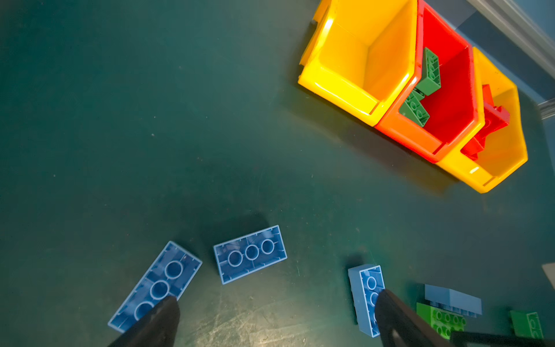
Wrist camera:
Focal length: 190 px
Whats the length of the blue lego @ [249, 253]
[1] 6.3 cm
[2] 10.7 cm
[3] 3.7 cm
[1] 6.3 cm
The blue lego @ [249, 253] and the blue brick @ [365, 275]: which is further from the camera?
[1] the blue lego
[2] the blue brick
[2] the blue brick
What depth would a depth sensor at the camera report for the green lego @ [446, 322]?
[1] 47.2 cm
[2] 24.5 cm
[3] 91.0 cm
[2] 24.5 cm
